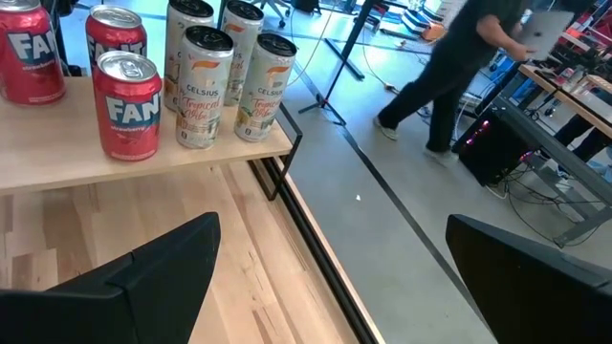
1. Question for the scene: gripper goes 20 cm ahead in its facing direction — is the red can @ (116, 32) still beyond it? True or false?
True.
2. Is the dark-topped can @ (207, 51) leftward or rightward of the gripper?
left
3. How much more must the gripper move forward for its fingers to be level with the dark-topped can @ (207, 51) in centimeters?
26.5
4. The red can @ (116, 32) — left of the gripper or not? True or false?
True.
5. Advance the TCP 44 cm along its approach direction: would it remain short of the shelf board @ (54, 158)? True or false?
False.
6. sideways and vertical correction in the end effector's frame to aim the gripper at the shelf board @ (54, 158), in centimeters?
left by 30.8 / down by 5.3
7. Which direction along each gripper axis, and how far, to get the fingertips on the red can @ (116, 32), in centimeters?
left by 24.1 / up by 8.4 / forward by 30.0
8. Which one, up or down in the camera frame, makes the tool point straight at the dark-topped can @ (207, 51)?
up
